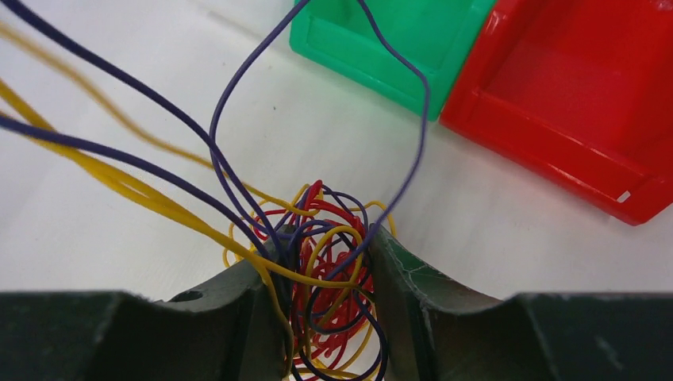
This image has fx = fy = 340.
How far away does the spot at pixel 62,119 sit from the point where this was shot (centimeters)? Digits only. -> 30.8
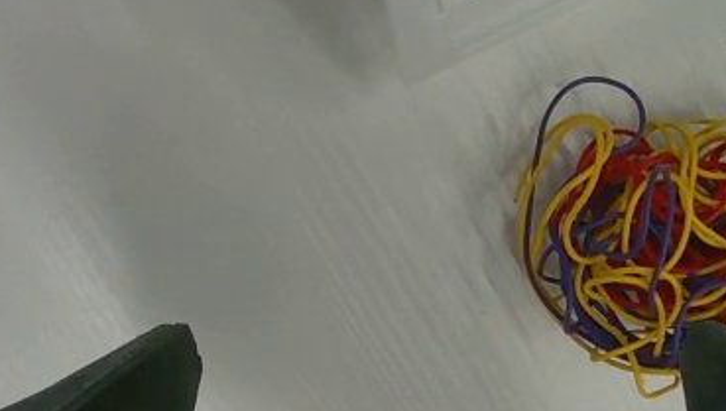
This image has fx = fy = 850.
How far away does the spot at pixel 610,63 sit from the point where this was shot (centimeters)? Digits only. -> 29.0
